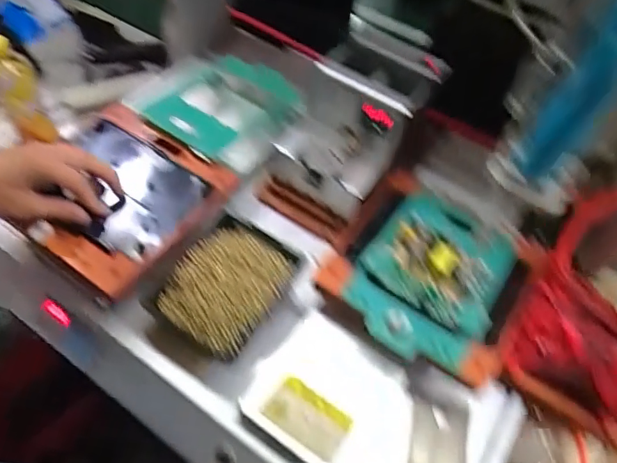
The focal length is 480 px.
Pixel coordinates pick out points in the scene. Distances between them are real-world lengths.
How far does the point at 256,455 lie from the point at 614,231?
0.437 meters

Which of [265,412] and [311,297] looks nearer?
[265,412]

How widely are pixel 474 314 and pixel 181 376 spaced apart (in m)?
0.297

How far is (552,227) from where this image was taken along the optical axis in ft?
1.971

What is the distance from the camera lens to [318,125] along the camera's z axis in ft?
2.125

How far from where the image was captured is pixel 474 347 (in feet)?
1.536

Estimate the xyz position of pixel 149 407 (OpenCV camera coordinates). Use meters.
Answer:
(-0.160, 0.177, 0.485)

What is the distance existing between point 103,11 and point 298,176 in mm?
785

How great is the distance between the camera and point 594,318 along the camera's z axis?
0.500m

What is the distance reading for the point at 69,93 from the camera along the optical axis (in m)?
0.850

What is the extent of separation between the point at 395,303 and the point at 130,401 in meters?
0.288

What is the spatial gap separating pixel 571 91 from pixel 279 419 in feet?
1.198

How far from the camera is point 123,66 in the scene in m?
0.900

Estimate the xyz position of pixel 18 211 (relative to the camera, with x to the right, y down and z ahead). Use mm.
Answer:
(-275, -19, 456)

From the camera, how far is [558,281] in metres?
0.522

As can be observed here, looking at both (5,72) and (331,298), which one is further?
(5,72)

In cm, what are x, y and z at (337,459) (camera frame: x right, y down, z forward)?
(2.6, 20.6, 43.5)

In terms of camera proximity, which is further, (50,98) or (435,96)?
(50,98)

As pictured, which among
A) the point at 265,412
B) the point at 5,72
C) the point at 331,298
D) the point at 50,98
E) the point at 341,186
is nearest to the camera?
the point at 265,412

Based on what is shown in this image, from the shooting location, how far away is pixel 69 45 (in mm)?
889

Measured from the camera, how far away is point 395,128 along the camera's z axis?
553 mm

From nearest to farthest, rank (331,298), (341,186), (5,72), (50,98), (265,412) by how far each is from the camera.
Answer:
1. (265,412)
2. (331,298)
3. (341,186)
4. (5,72)
5. (50,98)

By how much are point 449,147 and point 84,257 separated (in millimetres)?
516
